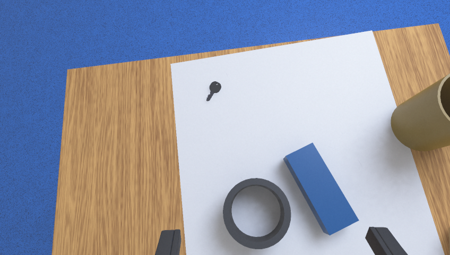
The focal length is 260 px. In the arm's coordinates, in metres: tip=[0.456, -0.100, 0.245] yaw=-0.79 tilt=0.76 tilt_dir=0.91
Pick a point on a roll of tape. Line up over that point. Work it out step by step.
Roll of tape: pixel (266, 238)
Spot straight below the gripper: (257, 207)
Offset right in the image ≈ 0.010 m
Offset up in the image ≈ -0.041 m
Image right, in the arm's axes = (cos(yaw), sin(yaw)) = (cos(-0.79), sin(-0.79)) = (0.704, -0.710)
Image up, in the arm's axes = (-sin(yaw), cos(yaw)) = (0.710, 0.704)
Move = offset right · image right + offset up · image up = 0.010 · (0.704, -0.710) + (-0.041) · (0.710, 0.704) = (-0.022, -0.036) m
Target = tip + move = (0.456, -0.100) + (-0.022, -0.036) = (0.434, -0.136) m
Length of the move = √((-0.022)² + (-0.036)²) = 0.042 m
Lined up already (within 0.02 m)? 0.042 ≥ 0.02, so no
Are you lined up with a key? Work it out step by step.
Key: pixel (213, 89)
Spot straight below the gripper: (257, 207)
Offset right in the image ≈ -0.070 m
Offset up in the image ≈ 0.201 m
Image right, in the arm's axes = (cos(yaw), sin(yaw)) = (cos(-0.79), sin(-0.79)) = (0.704, -0.710)
Image up, in the arm's axes = (-sin(yaw), cos(yaw)) = (0.710, 0.704)
Move = offset right · image right + offset up · image up = -0.070 · (0.704, -0.710) + 0.201 · (0.710, 0.704) = (0.093, 0.191) m
Target = tip + move = (0.456, -0.100) + (0.093, 0.191) = (0.549, 0.091) m
Length of the move = √(0.093² + 0.191²) = 0.212 m
Lined up (within 0.02 m)? 0.212 ≥ 0.02, so no
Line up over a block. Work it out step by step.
Block: pixel (320, 189)
Spot straight below the gripper: (257, 207)
Offset right in the image ≈ 0.090 m
Offset up in the image ≈ 0.026 m
Image right, in the arm's axes = (cos(yaw), sin(yaw)) = (cos(-0.79), sin(-0.79)) = (0.704, -0.710)
Image up, in the arm's axes = (-sin(yaw), cos(yaw)) = (0.710, 0.704)
Move = offset right · image right + offset up · image up = 0.090 · (0.704, -0.710) + 0.026 · (0.710, 0.704) = (0.082, -0.046) m
Target = tip + move = (0.456, -0.100) + (0.082, -0.046) = (0.538, -0.146) m
Length of the move = √(0.082² + (-0.046)²) = 0.094 m
Lined up already (within 0.02 m)? 0.094 ≥ 0.02, so no
